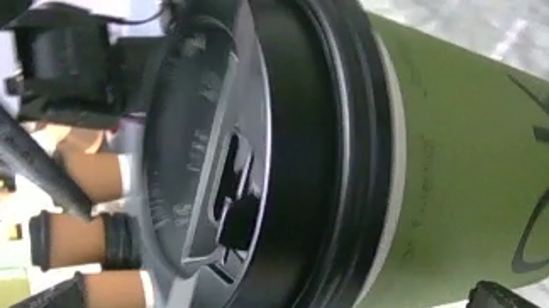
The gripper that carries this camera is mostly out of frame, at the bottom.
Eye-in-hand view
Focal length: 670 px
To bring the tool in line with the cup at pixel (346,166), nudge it right.
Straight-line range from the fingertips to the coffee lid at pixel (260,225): 1.3 inches.
